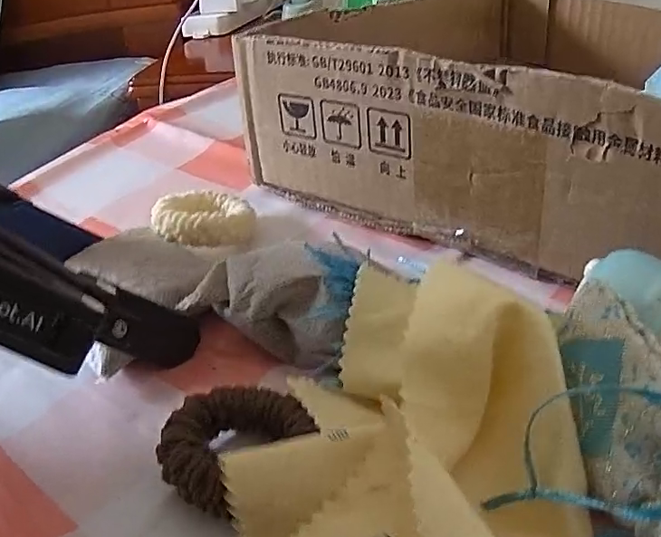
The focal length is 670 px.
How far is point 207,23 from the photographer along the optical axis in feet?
2.858

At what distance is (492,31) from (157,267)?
318mm

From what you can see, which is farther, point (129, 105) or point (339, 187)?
point (129, 105)

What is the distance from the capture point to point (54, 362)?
167mm

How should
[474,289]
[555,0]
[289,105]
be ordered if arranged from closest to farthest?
1. [474,289]
2. [289,105]
3. [555,0]

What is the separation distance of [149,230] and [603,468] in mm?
208

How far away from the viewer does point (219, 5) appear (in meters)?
0.870

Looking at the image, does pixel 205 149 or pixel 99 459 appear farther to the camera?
pixel 205 149

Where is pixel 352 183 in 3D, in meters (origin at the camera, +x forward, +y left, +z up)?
(0.292, -0.009, 0.037)

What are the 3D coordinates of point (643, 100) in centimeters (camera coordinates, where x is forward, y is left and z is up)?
(19.0, -9.4, 5.6)

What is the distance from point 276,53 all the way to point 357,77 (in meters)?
0.043

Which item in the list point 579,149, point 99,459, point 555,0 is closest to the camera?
point 99,459

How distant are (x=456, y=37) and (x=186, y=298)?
0.942ft

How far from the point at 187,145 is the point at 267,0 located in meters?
0.622

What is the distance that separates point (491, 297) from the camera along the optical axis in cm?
16.8

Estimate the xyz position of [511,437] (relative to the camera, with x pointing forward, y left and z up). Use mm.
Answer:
(153, -43, -40)

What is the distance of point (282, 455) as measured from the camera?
16.0 centimetres

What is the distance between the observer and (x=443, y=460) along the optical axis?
150 millimetres

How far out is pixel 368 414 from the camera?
0.176 meters

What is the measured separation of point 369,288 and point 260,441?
55mm

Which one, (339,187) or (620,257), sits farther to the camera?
(339,187)

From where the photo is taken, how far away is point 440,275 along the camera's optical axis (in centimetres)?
18.0

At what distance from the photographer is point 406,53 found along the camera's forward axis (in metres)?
0.243
